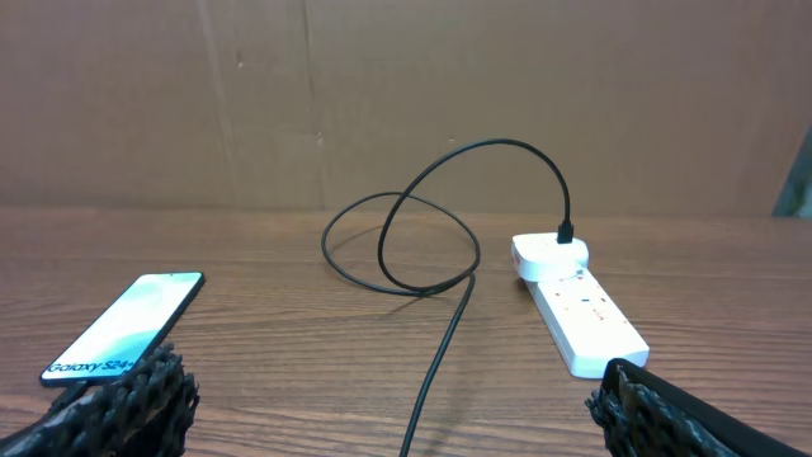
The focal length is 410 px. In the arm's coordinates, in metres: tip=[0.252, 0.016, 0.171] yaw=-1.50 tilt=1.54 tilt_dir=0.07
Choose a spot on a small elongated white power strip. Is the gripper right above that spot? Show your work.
Small elongated white power strip: at (596, 337)
Spot straight below the gripper: below the image
Error right in the image ≈ 0.156 m
Error up in the image ≈ 0.191 m
Image right, in the arm's axes = (cos(yaw), sin(yaw)) = (cos(-1.50), sin(-1.50)) = (0.071, -0.997)
Image up, in the arm's axes = (-sin(yaw), cos(yaw)) = (0.997, 0.071)
Move = error right · image right + error up · image up = 0.156 · (0.071, -0.997) + 0.191 · (0.997, 0.071) = (0.202, -0.142) m
Goal = tip + move = (0.252, 0.016) + (0.202, -0.142) = (0.454, -0.126) m
Distance to move = √(0.202² + (-0.142)²) = 0.247 m
Lined up (within 0.02 m)? 0.247 ≥ 0.02, so no
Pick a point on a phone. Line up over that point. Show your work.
Phone: at (131, 328)
Spot straight below the gripper: below the image
Error right in the image ≈ -0.258 m
Error up in the image ≈ 0.232 m
Image right, in the arm's axes = (cos(yaw), sin(yaw)) = (cos(-1.50), sin(-1.50)) = (0.071, -0.997)
Image up, in the arm's axes = (-sin(yaw), cos(yaw)) = (0.997, 0.071)
Move = error right · image right + error up · image up = -0.258 · (0.071, -0.997) + 0.232 · (0.997, 0.071) = (0.213, 0.274) m
Goal = tip + move = (0.252, 0.016) + (0.213, 0.274) = (0.465, 0.290) m
Distance to move = √(0.213² + 0.274²) = 0.347 m
Lined up before moving (within 0.02 m)? 0.347 ≥ 0.02, so no
